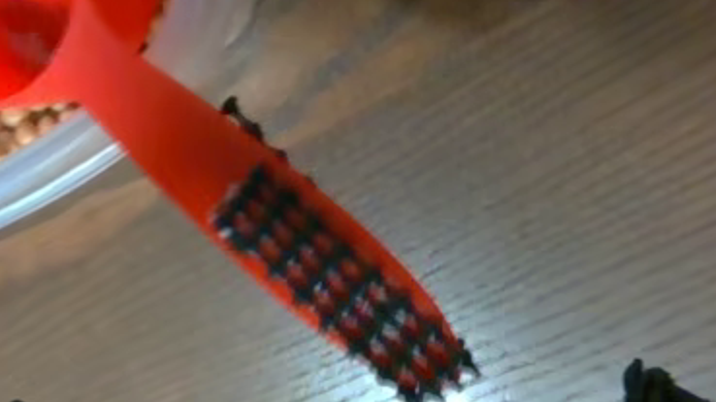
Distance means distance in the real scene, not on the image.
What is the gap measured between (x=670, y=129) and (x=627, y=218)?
26 millimetres

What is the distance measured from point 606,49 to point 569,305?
0.072 m

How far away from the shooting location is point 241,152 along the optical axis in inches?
4.25

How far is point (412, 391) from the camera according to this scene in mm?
106

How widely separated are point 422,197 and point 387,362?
88mm

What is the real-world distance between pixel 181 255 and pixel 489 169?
0.103 metres

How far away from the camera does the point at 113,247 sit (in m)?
0.212

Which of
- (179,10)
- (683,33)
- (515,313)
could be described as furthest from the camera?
(515,313)

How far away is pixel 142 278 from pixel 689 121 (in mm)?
173

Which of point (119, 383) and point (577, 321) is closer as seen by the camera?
point (577, 321)

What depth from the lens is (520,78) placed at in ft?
0.580

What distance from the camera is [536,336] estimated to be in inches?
7.49

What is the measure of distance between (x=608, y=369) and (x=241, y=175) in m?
0.134

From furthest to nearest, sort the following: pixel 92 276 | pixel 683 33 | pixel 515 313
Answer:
pixel 92 276
pixel 515 313
pixel 683 33

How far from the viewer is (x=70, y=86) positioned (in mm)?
119

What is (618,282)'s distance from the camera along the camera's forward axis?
0.183 m

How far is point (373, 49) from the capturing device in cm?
18.2

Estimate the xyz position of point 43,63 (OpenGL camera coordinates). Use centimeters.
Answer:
(-7.4, 3.3, -14.4)

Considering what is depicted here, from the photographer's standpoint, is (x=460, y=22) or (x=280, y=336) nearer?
(x=460, y=22)

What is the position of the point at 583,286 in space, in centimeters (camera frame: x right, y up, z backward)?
(6.4, -2.5, -18.5)

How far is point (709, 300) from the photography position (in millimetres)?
179

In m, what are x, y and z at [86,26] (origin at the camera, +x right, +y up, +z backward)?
(-0.051, 0.033, -0.115)

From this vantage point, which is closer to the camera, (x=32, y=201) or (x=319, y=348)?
(x=32, y=201)
